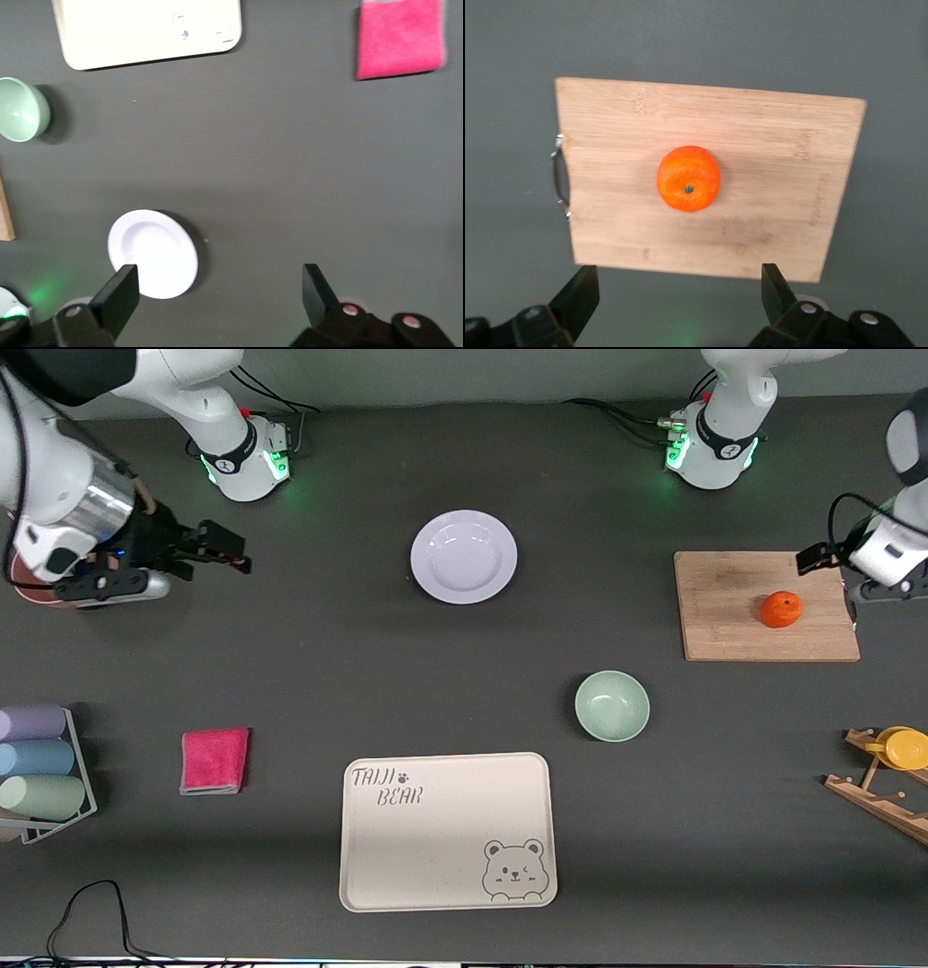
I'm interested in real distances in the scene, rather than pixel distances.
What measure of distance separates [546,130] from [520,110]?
0.115 ft

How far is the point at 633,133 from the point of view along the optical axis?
314 mm

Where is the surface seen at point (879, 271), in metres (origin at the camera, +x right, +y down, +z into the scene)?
(0.243, 0.129, 0.374)

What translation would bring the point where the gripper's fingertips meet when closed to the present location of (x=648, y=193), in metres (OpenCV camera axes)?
(-0.050, -0.042, 0.173)

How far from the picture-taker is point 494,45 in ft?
0.975

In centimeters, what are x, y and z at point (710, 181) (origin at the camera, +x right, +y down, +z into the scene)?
(1.2, 0.4, 27.8)

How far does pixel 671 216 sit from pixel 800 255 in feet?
0.567

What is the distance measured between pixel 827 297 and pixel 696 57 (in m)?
0.361

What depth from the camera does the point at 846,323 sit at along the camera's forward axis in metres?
0.103

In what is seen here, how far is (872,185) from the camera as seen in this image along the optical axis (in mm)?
335

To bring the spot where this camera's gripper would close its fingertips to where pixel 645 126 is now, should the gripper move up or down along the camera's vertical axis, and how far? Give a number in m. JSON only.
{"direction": "up", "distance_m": 0.118}

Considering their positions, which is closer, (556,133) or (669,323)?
(556,133)

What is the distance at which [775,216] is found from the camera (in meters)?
0.342

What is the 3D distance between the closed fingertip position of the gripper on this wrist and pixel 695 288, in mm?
248

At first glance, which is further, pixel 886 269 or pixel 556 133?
pixel 886 269

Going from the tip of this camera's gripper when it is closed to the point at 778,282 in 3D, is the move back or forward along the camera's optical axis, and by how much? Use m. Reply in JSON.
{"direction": "back", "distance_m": 0.039}

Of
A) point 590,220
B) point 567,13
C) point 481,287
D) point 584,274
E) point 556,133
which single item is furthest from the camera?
point 481,287

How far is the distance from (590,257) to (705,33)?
309 millimetres

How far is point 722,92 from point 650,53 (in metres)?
0.087

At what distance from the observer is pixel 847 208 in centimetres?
34.6

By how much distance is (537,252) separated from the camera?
0.383 meters

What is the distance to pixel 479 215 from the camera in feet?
1.203

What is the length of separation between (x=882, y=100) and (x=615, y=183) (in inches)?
12.40

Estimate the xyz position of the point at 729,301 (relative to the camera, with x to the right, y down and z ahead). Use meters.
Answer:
(0.044, 0.178, 0.399)

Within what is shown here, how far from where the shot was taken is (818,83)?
0.299m

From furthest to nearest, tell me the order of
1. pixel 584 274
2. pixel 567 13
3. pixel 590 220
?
pixel 590 220
pixel 567 13
pixel 584 274

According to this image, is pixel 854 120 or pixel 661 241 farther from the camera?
pixel 661 241
